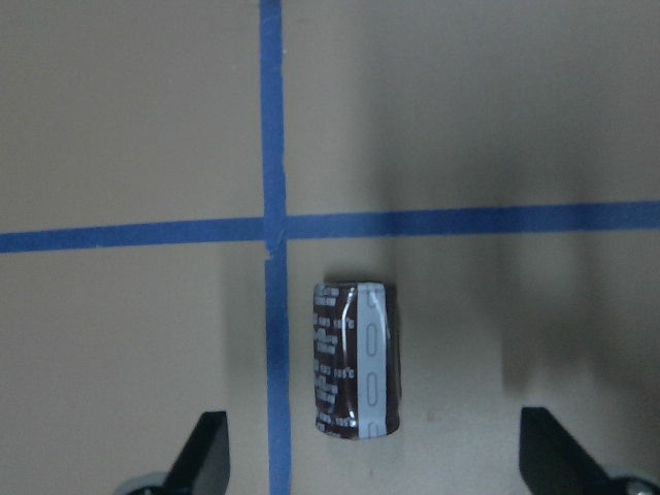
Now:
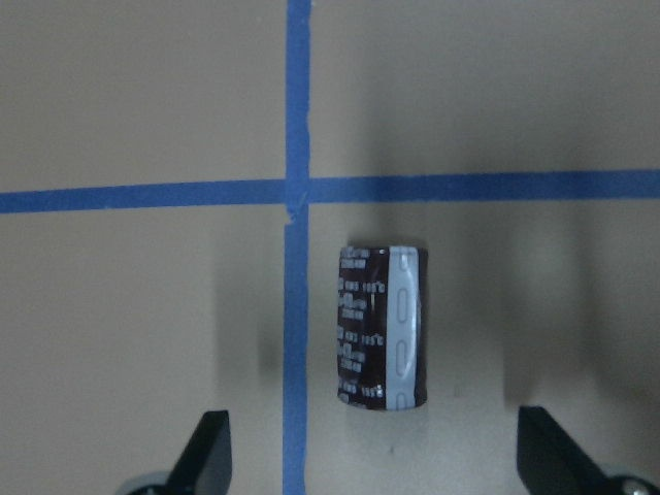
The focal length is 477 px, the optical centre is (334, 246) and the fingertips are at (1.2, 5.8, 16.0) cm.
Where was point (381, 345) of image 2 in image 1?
[352, 378]
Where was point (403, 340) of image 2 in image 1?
[373, 372]
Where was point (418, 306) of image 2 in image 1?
[387, 339]
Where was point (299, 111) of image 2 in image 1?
[275, 154]
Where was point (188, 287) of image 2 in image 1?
[175, 318]
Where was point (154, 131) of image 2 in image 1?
[138, 174]
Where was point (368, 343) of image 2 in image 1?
[340, 376]
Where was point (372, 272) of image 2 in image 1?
[342, 309]
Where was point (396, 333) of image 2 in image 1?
[366, 366]
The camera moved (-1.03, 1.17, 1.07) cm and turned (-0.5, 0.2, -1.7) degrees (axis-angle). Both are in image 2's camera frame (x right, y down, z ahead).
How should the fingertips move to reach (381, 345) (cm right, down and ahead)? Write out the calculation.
Match in image 1: (352, 378)
Lens distortion: small
Without the rotation = (352, 378) rotated by (0.5, -0.2, 1.7) degrees = (346, 374)
Parallax in x = 346 − 381 = -35 px
Pixels from centre = 346 − 334 = 12 px
Depth = (focal length × move right − pixels from centre × move ahead) / parallax = (477 × (-1.03) − 12 × 1.07) / (-35) = (-491.31 − 12.84) / (-35) = -504.15 / (-35) = 14.4 cm
Right of the camera = (x − centre x) × depth / focal length = (381 − 334) × 14.4 / 477 = 1.4 cm
Down from the camera = (y − centre y) × depth / focal length = (345 − 246) × 14.4 / 477 = 3.0 cm
From the fingertips = (right, down, depth) − fingertips = (1.4, 3.0, 14.4) − (1.2, 5.8, 16.0) = (0.2, -2.8, -1.6) cm
Between the fingers? no
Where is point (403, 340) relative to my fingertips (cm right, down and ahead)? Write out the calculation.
Match in image 1: (373, 372)
Lens distortion: small
Without the rotation = (373, 372) rotated by (0.5, -0.2, 1.7) degrees = (368, 369)
Parallax in x = 368 − 403 = -35 px
Pixels from centre = 368 − 334 = 34 px
Depth = (focal length × move right − pixels from centre × move ahead) / parallax = (477 × (-1.03) − 34 × 1.07) / (-35) = (-491.31 − 36.38) / (-35) = -527.69 / (-35) = 15.1 cm
Right of the camera = (x − centre x) × depth / focal length = (403 − 334) × 15.1 / 477 = 2.2 cm
Down from the camera = (y − centre y) × depth / focal length = (340 − 246) × 15.1 / 477 = 3.0 cm
From the fingertips = (right, down, depth) − fingertips = (2.2, 3.0, 15.1) − (1.2, 5.8, 16.0) = (1.0, -2.8, -0.9) cm
Between the fingers? no
